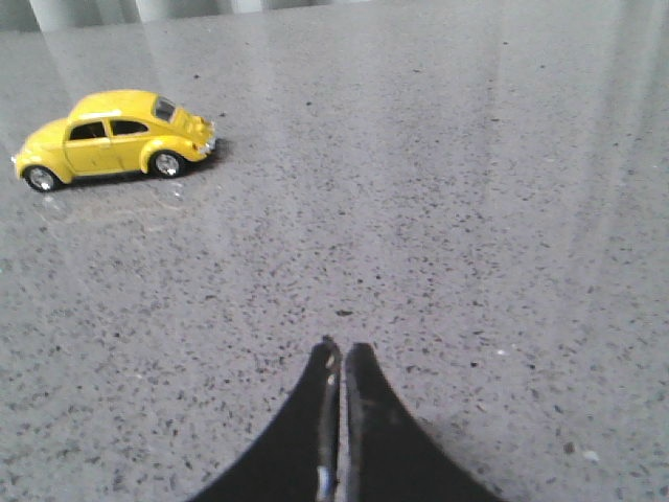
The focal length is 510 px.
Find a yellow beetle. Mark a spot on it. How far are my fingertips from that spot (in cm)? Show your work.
Where the fingertips would meet: pixel (341, 378), depth ≈ 11.7 cm
Yellow beetle: pixel (117, 131), depth ≈ 27.6 cm
Forward = object depth - fingertip depth = 27.6 - 11.7 = 15.9 cm
Right of the fingertips ≈ -11.9 cm
Down from the fingertips ≈ -9.0 cm
Straight-line distance = √(forward² + right² + down²) = √(15.9² + (-11.9)² + (-9.0)²) = 21.8 cm
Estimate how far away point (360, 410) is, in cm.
8.4
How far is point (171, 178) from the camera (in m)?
0.289
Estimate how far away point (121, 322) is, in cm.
19.8
